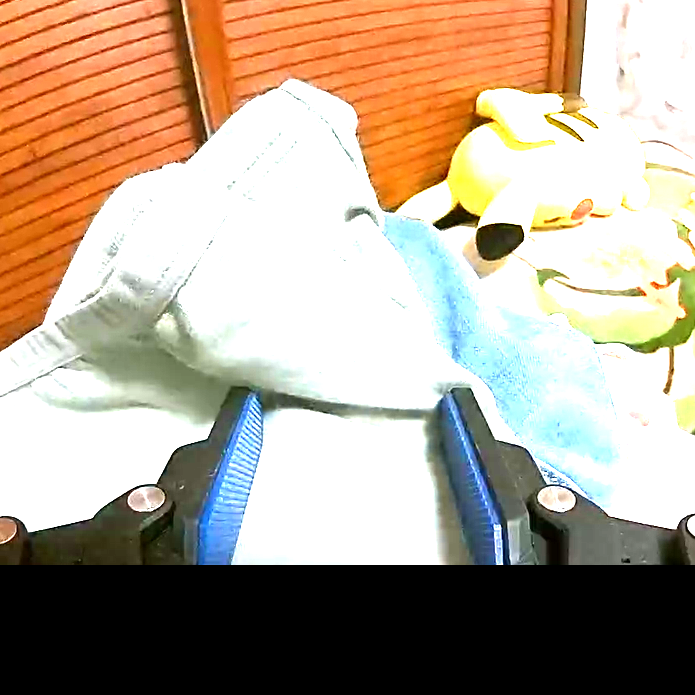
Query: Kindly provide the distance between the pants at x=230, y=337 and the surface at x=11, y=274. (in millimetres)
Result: 636 millimetres
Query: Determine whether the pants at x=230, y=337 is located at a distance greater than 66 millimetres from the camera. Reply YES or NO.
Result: YES
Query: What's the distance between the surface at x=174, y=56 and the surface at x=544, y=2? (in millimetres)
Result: 677 millimetres
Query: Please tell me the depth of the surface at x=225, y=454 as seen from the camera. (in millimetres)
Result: 94 millimetres
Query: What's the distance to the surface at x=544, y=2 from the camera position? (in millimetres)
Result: 826 millimetres
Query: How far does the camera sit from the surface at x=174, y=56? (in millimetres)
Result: 588 millimetres
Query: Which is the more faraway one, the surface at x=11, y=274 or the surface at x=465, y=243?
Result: the surface at x=465, y=243
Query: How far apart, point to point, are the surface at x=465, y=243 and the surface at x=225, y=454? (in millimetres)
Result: 743 millimetres
